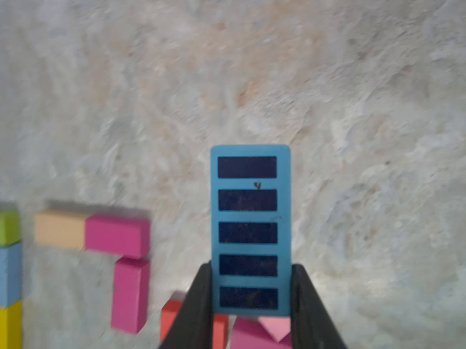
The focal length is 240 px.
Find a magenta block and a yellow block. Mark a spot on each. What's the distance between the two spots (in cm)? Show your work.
Magenta block: at (116, 235), depth: about 22.9 cm
Yellow block: at (3, 318), depth: about 25.7 cm
Gap across the image: about 16.7 cm
Depth gap = 25.7 - 22.9 = 2.8 cm
Distance = sqrt(gap across the image^2 + depth gap^2) = sqrt(16.7^2 + 2.8^2) = 16.9 cm
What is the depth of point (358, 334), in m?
0.208
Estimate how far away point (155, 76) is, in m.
0.235
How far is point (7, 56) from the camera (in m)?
0.266
